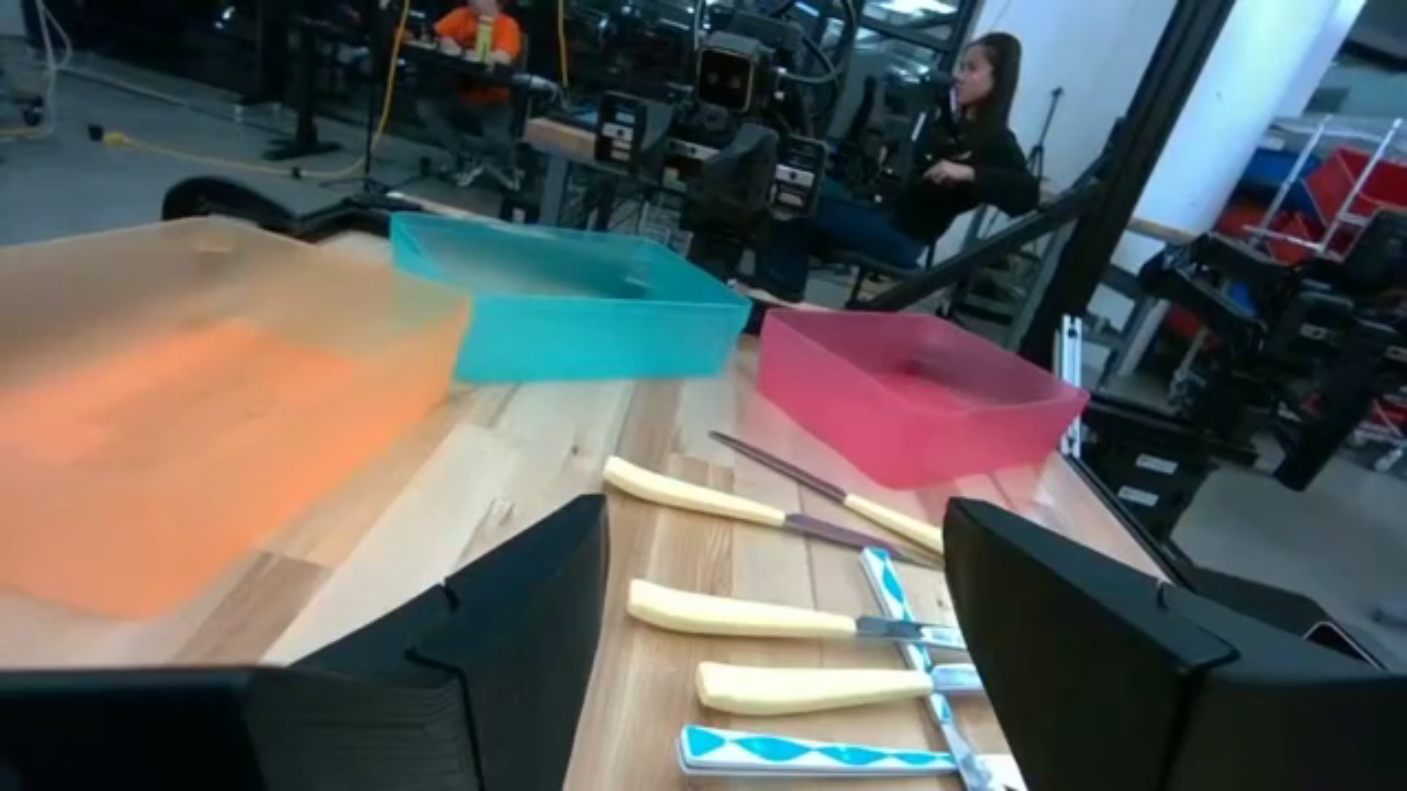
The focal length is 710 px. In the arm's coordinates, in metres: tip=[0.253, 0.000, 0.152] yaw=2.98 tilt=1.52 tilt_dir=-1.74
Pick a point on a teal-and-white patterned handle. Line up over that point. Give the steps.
Teal-and-white patterned handle: at (735, 754)
Where the gripper would land: below the picture
Offset right in the picture ≈ 0.038 m
Offset up in the picture ≈ 0.088 m
Picture right, in the arm's axes = (cos(yaw), sin(yaw)) = (cos(2.98), sin(2.98)) = (-0.987, 0.161)
Picture up, in the arm's axes = (-sin(yaw), cos(yaw)) = (-0.161, -0.987)
Move = offset right × picture right + offset up × picture up = 0.038 × (-0.987, 0.161) + 0.088 × (-0.161, -0.987) = (-0.052, -0.081) m
New position = tip + move = (0.253, 0.000) + (-0.052, -0.081) = (0.201, -0.081) m
Length of the move = √((-0.052)² + (-0.081)²) = 0.096 m
Lined up to begin with (within 0.02 m)? 0.096 ≥ 0.02, so no
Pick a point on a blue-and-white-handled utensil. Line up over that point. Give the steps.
Blue-and-white-handled utensil: at (876, 563)
Where the gripper would land: below the picture
Offset right in the picture ≈ 0.125 m
Offset up in the picture ≈ 0.239 m
Picture right, in the arm's axes = (cos(yaw), sin(yaw)) = (cos(2.98), sin(2.98)) = (-0.987, 0.161)
Picture up, in the arm's axes = (-sin(yaw), cos(yaw)) = (-0.161, -0.987)
Move = offset right × picture right + offset up × picture up = 0.125 × (-0.987, 0.161) + 0.239 × (-0.161, -0.987) = (-0.162, -0.216) m
New position = tip + move = (0.253, 0.000) + (-0.162, -0.216) = (0.091, -0.216) m
Length of the move = √((-0.162)² + (-0.216)²) = 0.270 m
Lined up to begin with (within 0.02 m)? 0.270 ≥ 0.02, so no
